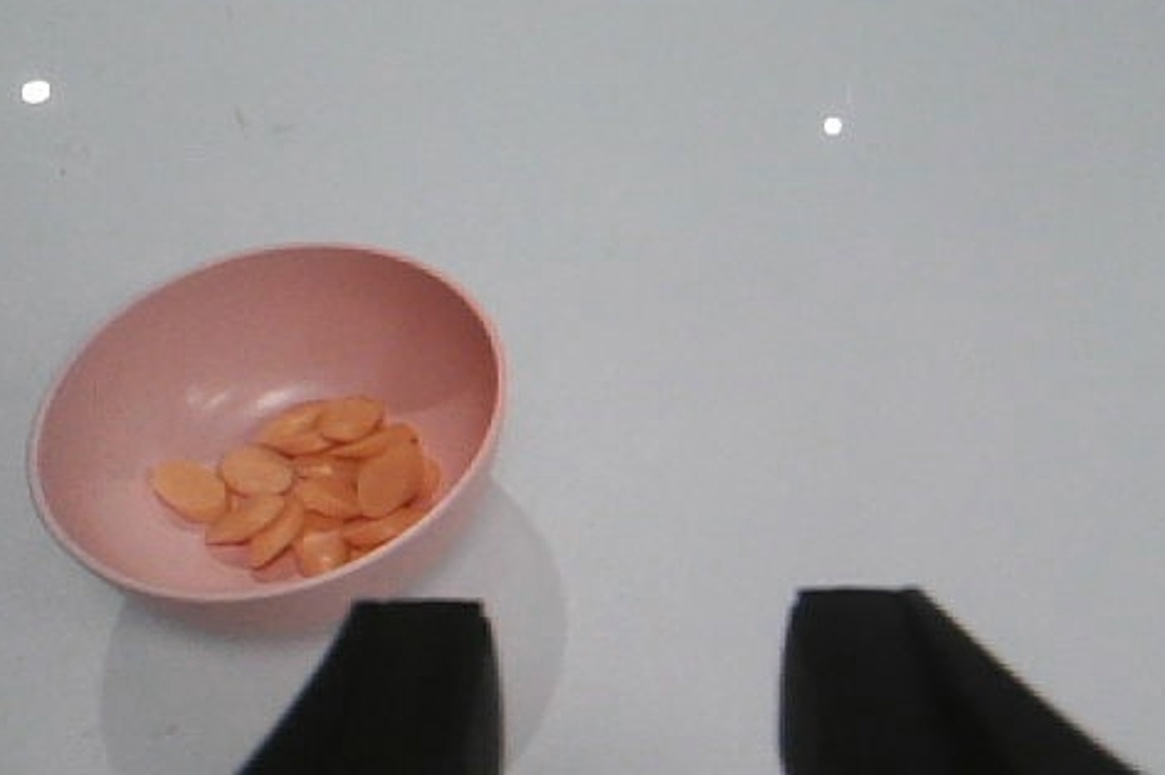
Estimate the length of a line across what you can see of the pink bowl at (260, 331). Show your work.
Physical size ≈ 13.1 cm
Edge pixels: (35, 423), (499, 423)
Size in the image = 499 - 35 = 464 px
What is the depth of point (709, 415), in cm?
41.6
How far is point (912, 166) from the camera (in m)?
0.505
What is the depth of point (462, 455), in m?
0.383
